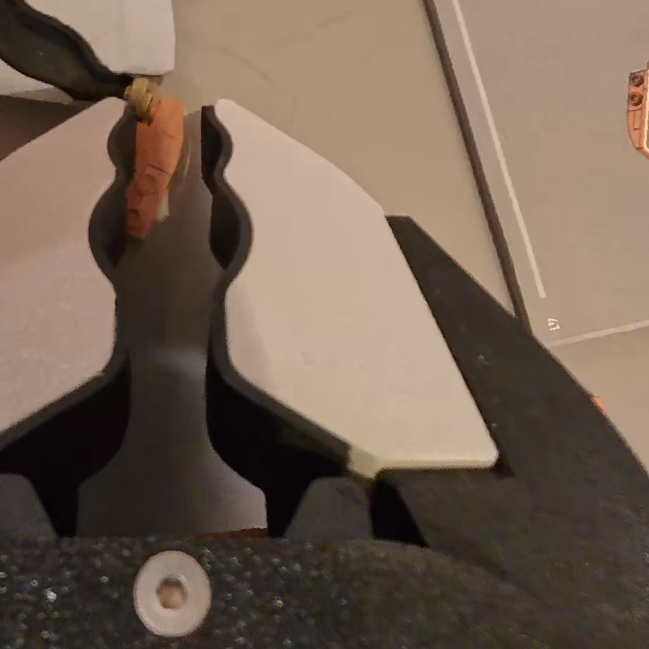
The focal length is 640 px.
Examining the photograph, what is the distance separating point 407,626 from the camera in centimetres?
5.9

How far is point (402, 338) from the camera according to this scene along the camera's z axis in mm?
84

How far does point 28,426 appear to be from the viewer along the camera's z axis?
6.5cm

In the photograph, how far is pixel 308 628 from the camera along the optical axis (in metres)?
0.057

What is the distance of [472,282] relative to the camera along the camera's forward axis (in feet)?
0.304

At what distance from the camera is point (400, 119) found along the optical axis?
16.3cm

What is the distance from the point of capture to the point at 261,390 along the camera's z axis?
74 mm
